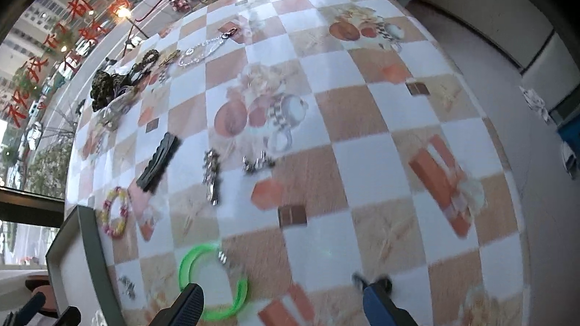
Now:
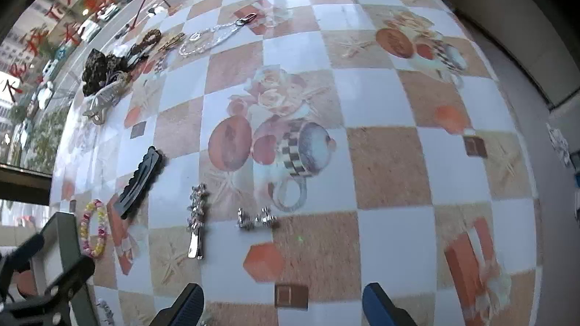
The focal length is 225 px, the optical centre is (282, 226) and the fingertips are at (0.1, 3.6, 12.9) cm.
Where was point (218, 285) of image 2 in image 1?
[231, 220]
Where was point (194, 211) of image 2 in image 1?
[208, 168]
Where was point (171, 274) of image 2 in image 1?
[191, 224]
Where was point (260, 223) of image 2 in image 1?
[260, 164]
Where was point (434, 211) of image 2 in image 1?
[392, 135]
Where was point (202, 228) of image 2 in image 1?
[215, 179]
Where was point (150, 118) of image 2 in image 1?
[162, 115]
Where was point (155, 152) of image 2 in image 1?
[170, 136]
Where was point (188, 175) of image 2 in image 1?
[201, 145]
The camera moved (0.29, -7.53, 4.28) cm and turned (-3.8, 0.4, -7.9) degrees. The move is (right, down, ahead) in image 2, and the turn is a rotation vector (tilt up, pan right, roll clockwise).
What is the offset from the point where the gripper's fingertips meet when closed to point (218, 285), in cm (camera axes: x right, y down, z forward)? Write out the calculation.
Match in image 1: (231, 220)
Lens distortion: small
Without the rotation = (231, 220) rotated by (3.8, -0.4, 7.9) degrees = (231, 198)
Disparity in y = 198 - 285 = -87 px
Pixels from centre = 198 - 226 = -28 px
Depth = (focal length * move down - pixels from centre * move ahead) / disparity = (225 * (-7.53) - (-28) * 4.28) / (-87) = (-1694.25 - (-119.84)) / (-87) = -1574.41 / (-87) = 18.1 cm
Right of the camera ≈ -5.4 cm
Down from the camera ≈ 5.0 cm
Offset = (right, down, depth) - fingertips = (-5.4, 5.0, 18.1) - (0.1, 3.6, 12.9) = (-5.5, 1.4, 5.2) cm
Between the fingers? no
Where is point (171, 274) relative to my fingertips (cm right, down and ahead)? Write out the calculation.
Match in image 1: (191, 224)
Lens distortion: too large to triangulate
Estimated depth ≈ 18.8 cm
Right of the camera ≈ -10.3 cm
Down from the camera ≈ 4.5 cm
Offset = (right, down, depth) - fingertips = (-10.3, 4.5, 18.8) - (0.1, 3.6, 12.9) = (-10.4, 0.9, 5.9) cm
Between the fingers? no
